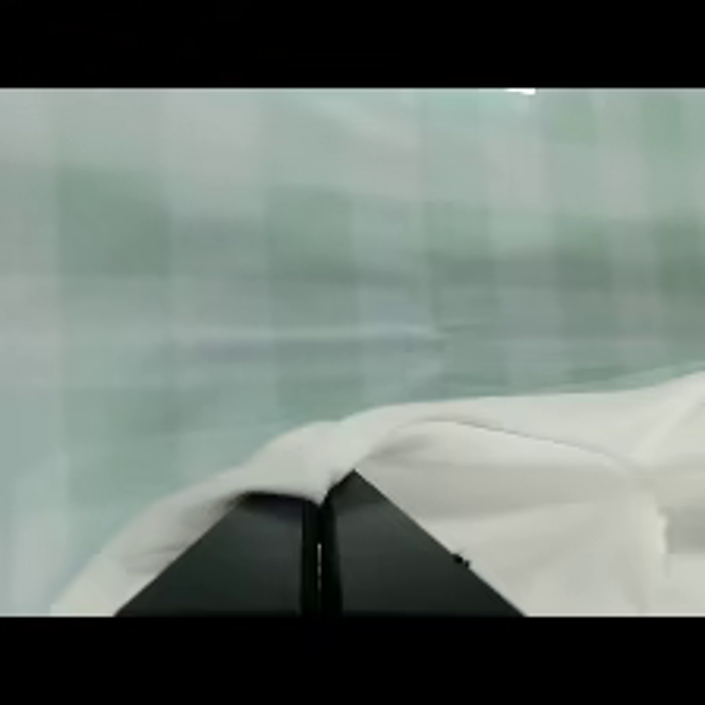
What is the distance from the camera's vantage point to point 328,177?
12.39 inches

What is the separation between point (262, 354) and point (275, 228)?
5.1 cm

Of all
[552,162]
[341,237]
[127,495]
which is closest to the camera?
[127,495]

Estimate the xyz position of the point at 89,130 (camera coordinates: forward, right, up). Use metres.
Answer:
(0.269, -0.085, 0.083)

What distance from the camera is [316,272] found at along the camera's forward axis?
1.004 feet

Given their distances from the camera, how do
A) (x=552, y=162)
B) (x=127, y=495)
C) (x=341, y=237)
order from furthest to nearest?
(x=552, y=162), (x=341, y=237), (x=127, y=495)

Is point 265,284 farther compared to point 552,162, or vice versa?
point 552,162

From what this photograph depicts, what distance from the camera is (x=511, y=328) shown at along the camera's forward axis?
352mm

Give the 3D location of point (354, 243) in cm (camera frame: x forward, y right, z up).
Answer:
(31.6, 1.1, 5.1)

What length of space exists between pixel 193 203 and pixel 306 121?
0.07m

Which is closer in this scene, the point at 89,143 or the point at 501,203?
the point at 89,143

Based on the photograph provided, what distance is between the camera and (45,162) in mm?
260

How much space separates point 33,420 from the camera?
0.25 metres

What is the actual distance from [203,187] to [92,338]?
0.07 meters

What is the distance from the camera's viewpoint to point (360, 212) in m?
0.32

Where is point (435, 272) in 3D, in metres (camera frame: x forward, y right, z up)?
(0.335, 0.048, 0.041)

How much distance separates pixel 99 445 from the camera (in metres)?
0.26

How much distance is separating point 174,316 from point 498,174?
0.18 metres

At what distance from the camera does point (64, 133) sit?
26.4cm

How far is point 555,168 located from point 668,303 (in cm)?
10.1

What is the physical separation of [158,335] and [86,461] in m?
0.05

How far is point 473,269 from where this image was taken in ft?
1.13
